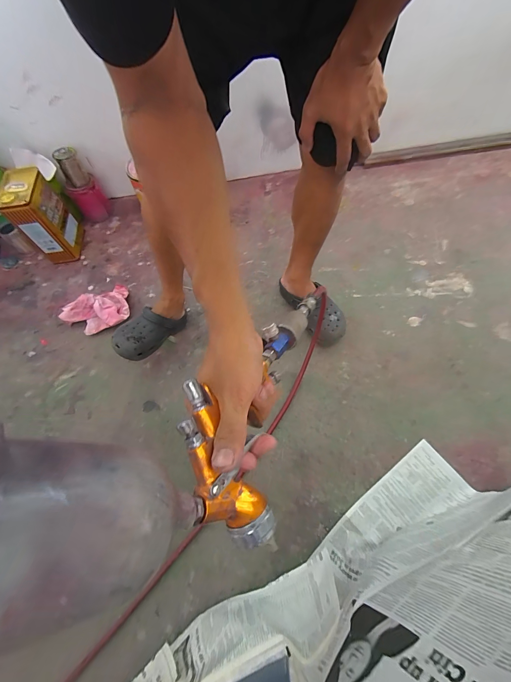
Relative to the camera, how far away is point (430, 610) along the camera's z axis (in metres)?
0.32

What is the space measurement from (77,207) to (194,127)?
3.367 feet

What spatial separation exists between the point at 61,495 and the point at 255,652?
51.4 cm

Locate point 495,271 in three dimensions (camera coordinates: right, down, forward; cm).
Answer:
(77.9, -22.7, 94.3)

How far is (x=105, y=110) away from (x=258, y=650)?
1.50 metres

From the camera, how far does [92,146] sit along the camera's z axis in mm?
1013

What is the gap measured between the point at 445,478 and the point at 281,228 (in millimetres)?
910

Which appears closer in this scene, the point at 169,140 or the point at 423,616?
the point at 169,140

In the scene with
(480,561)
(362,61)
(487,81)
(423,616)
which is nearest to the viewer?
(423,616)

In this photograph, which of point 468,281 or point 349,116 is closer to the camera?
point 349,116

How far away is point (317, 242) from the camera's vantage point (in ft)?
2.31

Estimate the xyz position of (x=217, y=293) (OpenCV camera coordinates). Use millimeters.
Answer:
(-37, -46, 280)

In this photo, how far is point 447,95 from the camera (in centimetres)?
115.5

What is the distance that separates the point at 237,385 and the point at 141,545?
0.13 m

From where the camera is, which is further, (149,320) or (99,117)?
(99,117)

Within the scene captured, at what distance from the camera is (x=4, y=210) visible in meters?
0.81

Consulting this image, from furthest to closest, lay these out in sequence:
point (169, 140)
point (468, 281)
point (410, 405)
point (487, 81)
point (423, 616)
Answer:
point (487, 81) → point (468, 281) → point (410, 405) → point (423, 616) → point (169, 140)

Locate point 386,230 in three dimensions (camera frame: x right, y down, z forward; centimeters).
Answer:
(46.4, -39.2, 103.3)

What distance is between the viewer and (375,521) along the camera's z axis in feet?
2.15

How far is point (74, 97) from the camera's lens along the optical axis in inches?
36.79

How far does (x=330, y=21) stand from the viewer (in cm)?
41.0

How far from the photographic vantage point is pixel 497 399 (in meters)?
0.75

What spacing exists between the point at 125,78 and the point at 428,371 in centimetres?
86.2
